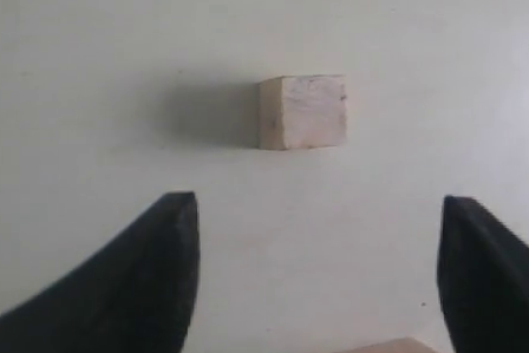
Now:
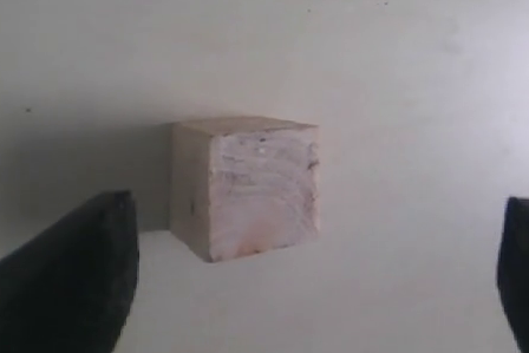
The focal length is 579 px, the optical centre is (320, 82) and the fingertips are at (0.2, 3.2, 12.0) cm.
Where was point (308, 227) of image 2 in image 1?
[342, 134]
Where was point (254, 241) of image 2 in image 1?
[310, 140]
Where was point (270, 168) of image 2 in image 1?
[317, 98]
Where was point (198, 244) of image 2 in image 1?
[277, 143]
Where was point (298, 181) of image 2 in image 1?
[334, 107]
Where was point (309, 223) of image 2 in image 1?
[343, 132]
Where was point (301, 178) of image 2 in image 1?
[337, 105]
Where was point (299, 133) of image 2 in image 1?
[334, 78]
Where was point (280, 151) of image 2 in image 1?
[323, 88]
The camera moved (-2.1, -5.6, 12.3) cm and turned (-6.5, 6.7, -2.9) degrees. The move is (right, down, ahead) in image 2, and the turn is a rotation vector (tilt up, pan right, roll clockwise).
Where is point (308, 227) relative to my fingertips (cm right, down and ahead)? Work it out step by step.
In image 1: (342, 134)
Lens distortion: small
Corrected for the turn = (342, 134) rotated by (6.5, -6.7, 2.9) degrees = (273, 68)
Parallax in y = 68 - 227 = -159 px
Pixels from centre = 68 - 82 = -14 px
Depth = (focal length × move down - pixels from centre × move ahead) / parallax = (579 × (-5.6) - (-14) × 12.3) / (-159) = (-3242.4 - (-172.2)) / (-159) = -3070.2 / (-159) = 19.3 cm
Right of the camera = (x - centre x) × depth / focal length = (308 - 320) × 19.3 / 579 = -0.4 cm
Down from the camera = (y - centre y) × depth / focal length = (227 - 82) × 19.3 / 579 = 4.8 cm
From the fingertips = (right, down, depth) - fingertips = (-0.4, 4.8, 19.3) - (0.2, 3.2, 12.0) = (-0.6, 1.6, 7.3) cm
Between the fingers? no
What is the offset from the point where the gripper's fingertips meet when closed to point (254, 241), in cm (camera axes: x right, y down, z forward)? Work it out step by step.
In image 1: (310, 140)
Lens distortion: small
Corrected for the turn = (310, 140) rotated by (6.5, -6.7, 2.9) degrees = (241, 72)
Parallax in y = 72 - 241 = -169 px
Pixels from centre = 72 - 82 = -10 px
Depth = (focal length × move down - pixels from centre × move ahead) / parallax = (579 × (-5.6) - (-10) × 12.3) / (-169) = (-3242.4 - (-123)) / (-169) = -3119.4 / (-169) = 18.5 cm
Right of the camera = (x - centre x) × depth / focal length = (254 - 320) × 18.5 / 579 = -2.1 cm
Down from the camera = (y - centre y) × depth / focal length = (241 - 82) × 18.5 / 579 = 5.1 cm
From the fingertips = (right, down, depth) - fingertips = (-2.1, 5.1, 18.5) - (0.2, 3.2, 12.0) = (-2.3, 1.9, 6.5) cm
Between the fingers? no
